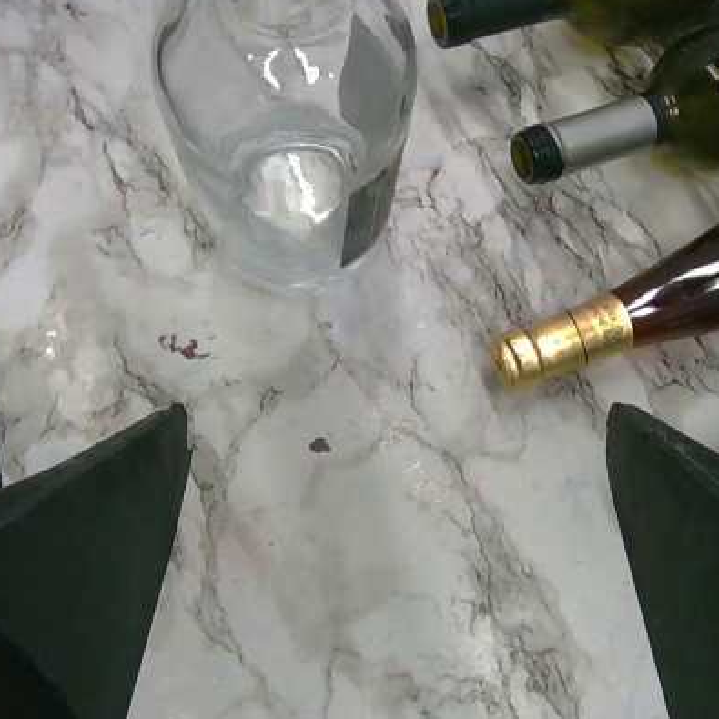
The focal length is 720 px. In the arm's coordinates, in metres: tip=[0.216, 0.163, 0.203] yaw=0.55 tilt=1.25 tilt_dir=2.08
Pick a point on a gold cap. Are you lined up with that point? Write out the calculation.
Gold cap: pixel (536, 354)
Spot straight below the gripper: (360, 529)
Offset right in the picture ≈ 0.077 m
Offset up in the picture ≈ 0.075 m
Picture right, in the arm's axes = (cos(yaw), sin(yaw)) = (cos(0.55), sin(0.55)) = (0.853, 0.523)
Picture up, in the arm's axes = (-sin(yaw), cos(yaw)) = (-0.523, 0.853)
Move = offset right × picture right + offset up × picture up = 0.077 × (0.853, 0.523) + 0.075 × (-0.523, 0.853) = (0.026, 0.104) m
Target = tip + move = (0.216, 0.163) + (0.026, 0.104) = (0.242, 0.267) m
Length of the move = √(0.026² + 0.104²) = 0.107 m
Lined up (within 0.02 m)? 0.107 ≥ 0.02, so no
